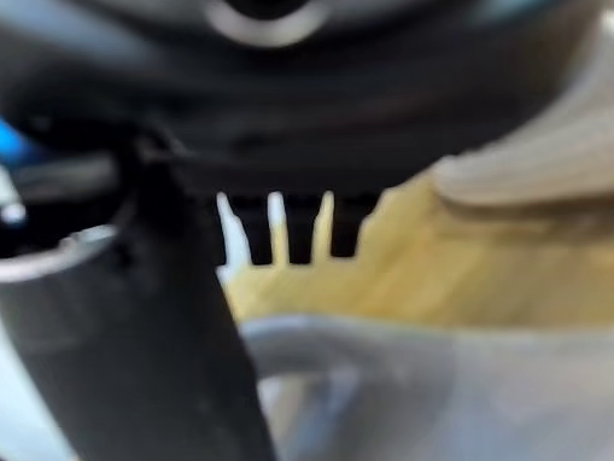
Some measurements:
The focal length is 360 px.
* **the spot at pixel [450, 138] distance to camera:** 2 inches
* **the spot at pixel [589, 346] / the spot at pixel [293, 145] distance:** 4 inches
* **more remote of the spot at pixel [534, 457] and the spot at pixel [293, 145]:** the spot at pixel [534, 457]
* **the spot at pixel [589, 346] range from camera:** 4 inches
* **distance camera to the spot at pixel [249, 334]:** 6 inches
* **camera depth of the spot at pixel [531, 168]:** 5 inches
